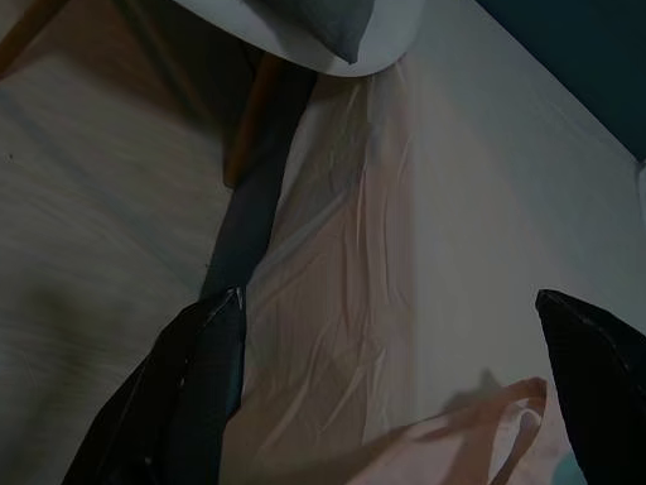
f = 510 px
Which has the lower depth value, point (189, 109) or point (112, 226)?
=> point (112, 226)
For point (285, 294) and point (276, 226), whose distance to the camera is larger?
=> point (276, 226)
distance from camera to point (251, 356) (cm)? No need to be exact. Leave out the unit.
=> 58
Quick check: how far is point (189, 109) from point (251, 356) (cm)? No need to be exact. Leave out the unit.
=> 54
